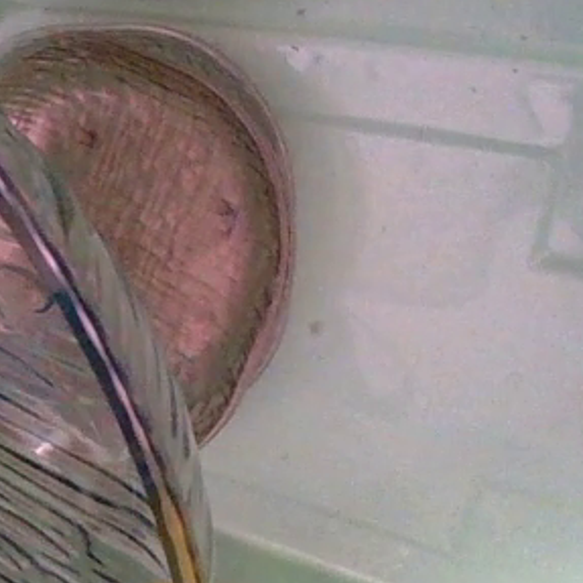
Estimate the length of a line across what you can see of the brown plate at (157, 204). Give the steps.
Actual size ~ 12.3 cm
Edges: (82, 28), (275, 344)
Apparent size = sqrt((275 - 82)**2 + (344 - 28)**2) = 370 px
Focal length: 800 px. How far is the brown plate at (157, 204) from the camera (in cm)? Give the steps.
Depth = focal length * actual size / apparent size = 800 * 12.3 / 370 = 26.6 cm
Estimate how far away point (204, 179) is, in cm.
26.0
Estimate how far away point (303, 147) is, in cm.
27.8
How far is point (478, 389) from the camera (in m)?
0.28
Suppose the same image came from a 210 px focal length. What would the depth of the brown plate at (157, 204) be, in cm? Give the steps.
Depth = focal length * actual size / apparent size = 210 * 12.3 / 370 = 7.0 cm
